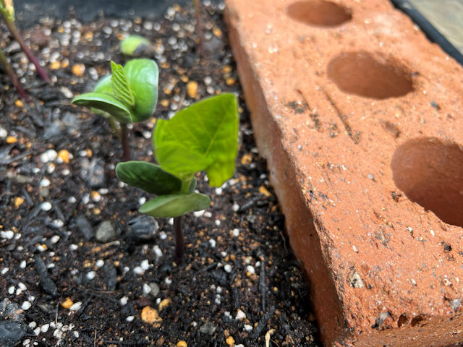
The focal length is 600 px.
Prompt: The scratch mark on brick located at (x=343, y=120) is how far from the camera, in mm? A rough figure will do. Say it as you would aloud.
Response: two hundred seventy-three millimetres

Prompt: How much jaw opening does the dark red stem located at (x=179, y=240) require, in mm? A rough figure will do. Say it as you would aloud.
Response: four millimetres

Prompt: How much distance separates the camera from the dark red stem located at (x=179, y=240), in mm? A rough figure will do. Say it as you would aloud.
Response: two hundred fifty-two millimetres

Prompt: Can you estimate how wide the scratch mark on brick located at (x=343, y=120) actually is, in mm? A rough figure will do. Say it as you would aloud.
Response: three millimetres

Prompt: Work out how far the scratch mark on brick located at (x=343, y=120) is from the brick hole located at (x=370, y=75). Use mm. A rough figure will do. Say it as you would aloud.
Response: fifty-seven millimetres

